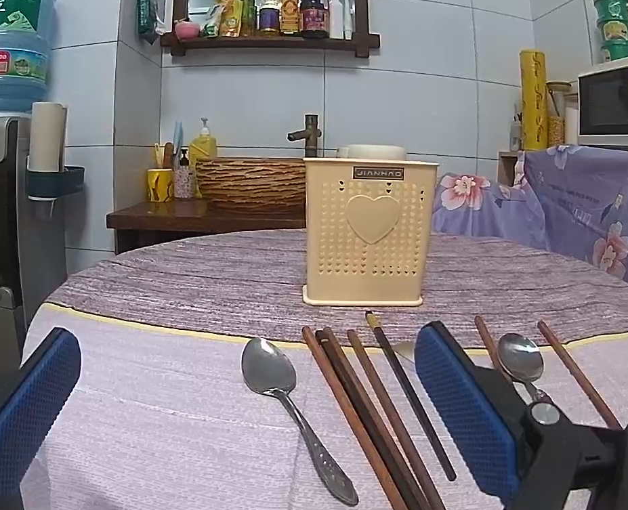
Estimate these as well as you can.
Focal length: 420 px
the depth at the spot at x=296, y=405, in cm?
26.4 cm
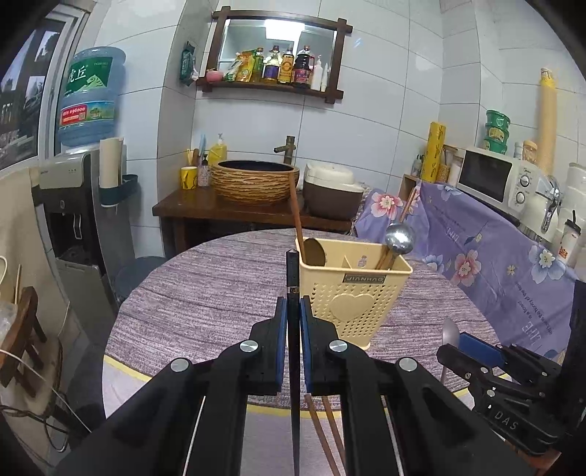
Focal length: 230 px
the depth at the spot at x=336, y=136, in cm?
112.4 cm
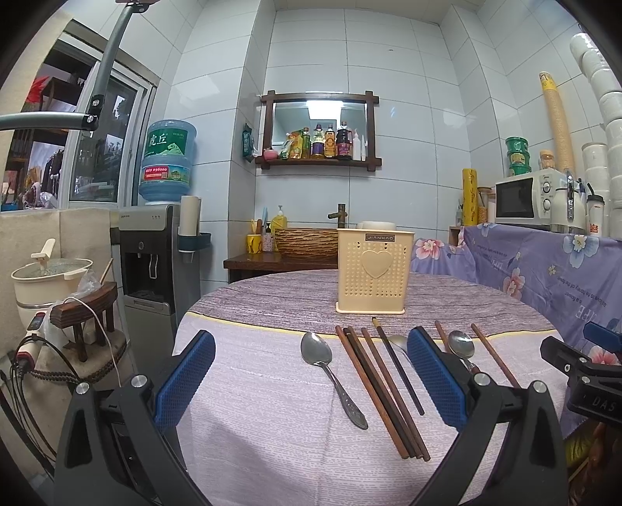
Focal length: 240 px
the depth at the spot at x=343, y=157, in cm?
127.1 cm
